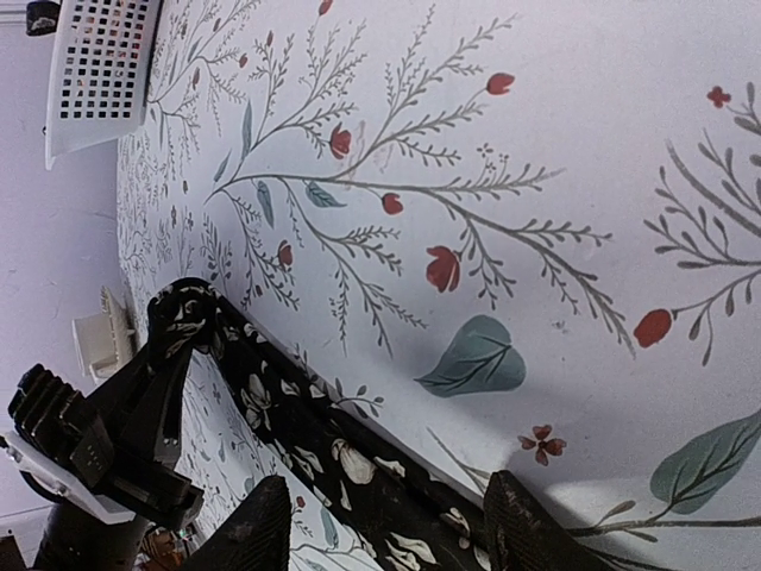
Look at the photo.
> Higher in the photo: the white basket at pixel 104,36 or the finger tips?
The white basket at pixel 104,36 is higher in the photo.
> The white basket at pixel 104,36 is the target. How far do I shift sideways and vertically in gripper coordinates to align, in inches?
In the gripper frame, pointing the fingers straight at the white basket at pixel 104,36 calls for a shift of 10.5in to the left and 7.2in up.
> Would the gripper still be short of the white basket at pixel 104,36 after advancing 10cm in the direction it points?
yes
